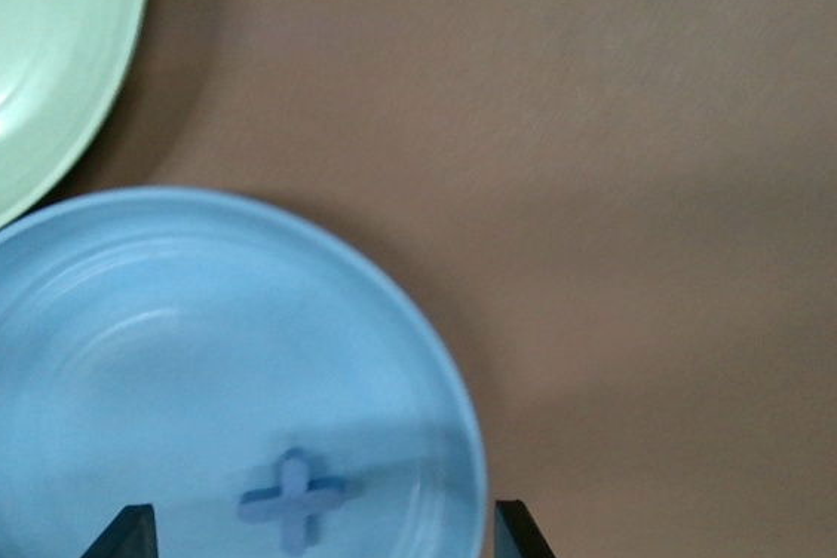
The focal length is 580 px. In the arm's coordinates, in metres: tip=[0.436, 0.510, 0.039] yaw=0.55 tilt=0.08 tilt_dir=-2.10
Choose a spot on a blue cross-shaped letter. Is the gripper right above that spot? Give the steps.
Blue cross-shaped letter: at (293, 497)
Going straight down, the gripper lands at: (340, 457)
Offset right in the image ≈ -0.016 m
Offset up in the image ≈ -0.010 m
Image right, in the arm's axes = (cos(yaw), sin(yaw)) = (cos(0.55), sin(0.55)) = (0.853, 0.523)
Image up, in the arm's axes = (-sin(yaw), cos(yaw)) = (-0.523, 0.853)
Move = offset right × image right + offset up × image up = -0.016 × (0.853, 0.523) + (-0.010) × (-0.523, 0.853) = (-0.008, -0.017) m
New position = tip + move = (0.436, 0.510) + (-0.008, -0.017) = (0.428, 0.493) m
Length of the move = √((-0.008)² + (-0.017)²) = 0.019 m
Lined up (within 0.02 m)? 0.019 < 0.02, so yes
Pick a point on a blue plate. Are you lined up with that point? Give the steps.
Blue plate: at (110, 359)
Going straight down, the gripper lands at: (340, 457)
Offset right in the image ≈ -0.079 m
Offset up in the image ≈ 0.036 m
Image right, in the arm's axes = (cos(yaw), sin(yaw)) = (cos(0.55), sin(0.55)) = (0.853, 0.523)
Image up, in the arm's axes = (-sin(yaw), cos(yaw)) = (-0.523, 0.853)
Move = offset right × image right + offset up × image up = -0.079 × (0.853, 0.523) + 0.036 × (-0.523, 0.853) = (-0.086, -0.011) m
New position = tip + move = (0.436, 0.510) + (-0.086, -0.011) = (0.350, 0.499) m
Length of the move = √((-0.086)² + (-0.011)²) = 0.087 m
Lined up (within 0.02 m)? 0.087 ≥ 0.02, so no
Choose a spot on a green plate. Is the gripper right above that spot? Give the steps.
Green plate: at (6, 61)
Going straight down, the gripper lands at: (340, 457)
Offset right in the image ≈ -0.106 m
Offset up in the image ≈ 0.134 m
Image right, in the arm's axes = (cos(yaw), sin(yaw)) = (cos(0.55), sin(0.55)) = (0.853, 0.523)
Image up, in the arm's axes = (-sin(yaw), cos(yaw)) = (-0.523, 0.853)
Move = offset right × image right + offset up × image up = -0.106 × (0.853, 0.523) + 0.134 × (-0.523, 0.853) = (-0.161, 0.059) m
New position = tip + move = (0.436, 0.510) + (-0.161, 0.059) = (0.275, 0.569) m
Length of the move = √((-0.161)² + 0.059²) = 0.171 m
Lined up (within 0.02 m)? 0.171 ≥ 0.02, so no
